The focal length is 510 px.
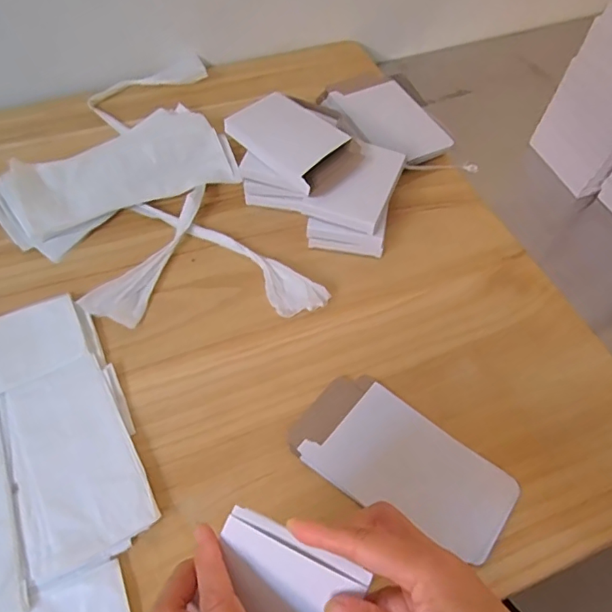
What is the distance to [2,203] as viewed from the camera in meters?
0.583

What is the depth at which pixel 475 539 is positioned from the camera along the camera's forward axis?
42.6cm

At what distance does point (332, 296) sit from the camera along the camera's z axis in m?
0.566

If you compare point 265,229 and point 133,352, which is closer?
point 133,352

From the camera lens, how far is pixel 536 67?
0.915 meters

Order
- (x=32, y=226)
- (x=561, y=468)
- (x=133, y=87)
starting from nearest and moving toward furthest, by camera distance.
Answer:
1. (x=561, y=468)
2. (x=32, y=226)
3. (x=133, y=87)

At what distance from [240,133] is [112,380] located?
1.018 feet

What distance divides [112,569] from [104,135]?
53.1 cm

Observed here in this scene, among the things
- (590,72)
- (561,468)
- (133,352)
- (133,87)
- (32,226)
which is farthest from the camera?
(133,87)

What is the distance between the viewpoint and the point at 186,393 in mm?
497

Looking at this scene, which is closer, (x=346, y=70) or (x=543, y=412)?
(x=543, y=412)

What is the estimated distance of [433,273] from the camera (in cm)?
59.2

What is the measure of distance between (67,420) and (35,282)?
0.605 feet

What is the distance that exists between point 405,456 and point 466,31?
0.812 metres

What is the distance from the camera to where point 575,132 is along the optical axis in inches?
27.91

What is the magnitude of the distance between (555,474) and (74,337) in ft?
1.560

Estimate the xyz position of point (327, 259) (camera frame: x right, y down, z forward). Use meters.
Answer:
(0.026, -0.054, 0.596)

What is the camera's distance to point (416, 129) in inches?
27.81

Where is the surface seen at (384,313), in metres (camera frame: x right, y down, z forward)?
(0.085, 0.008, 0.554)

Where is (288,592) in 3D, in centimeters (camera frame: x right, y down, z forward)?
(-1.0, 15.5, 27.7)

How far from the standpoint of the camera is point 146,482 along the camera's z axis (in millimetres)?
438

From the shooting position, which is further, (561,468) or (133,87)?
(133,87)

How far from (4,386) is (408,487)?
38.6cm
